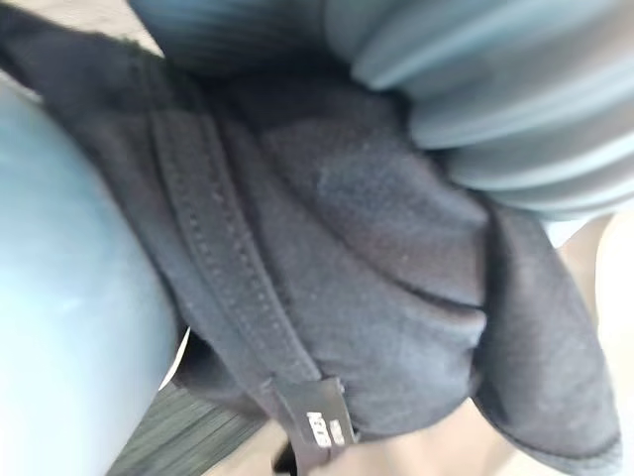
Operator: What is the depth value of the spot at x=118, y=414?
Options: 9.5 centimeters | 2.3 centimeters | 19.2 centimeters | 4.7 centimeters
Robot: 9.5 centimeters
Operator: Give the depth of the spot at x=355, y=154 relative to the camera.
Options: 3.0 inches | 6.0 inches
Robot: 3.0 inches
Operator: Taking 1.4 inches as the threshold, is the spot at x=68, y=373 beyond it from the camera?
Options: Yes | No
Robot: Yes
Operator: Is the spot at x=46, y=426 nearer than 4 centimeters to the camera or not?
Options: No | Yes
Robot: No
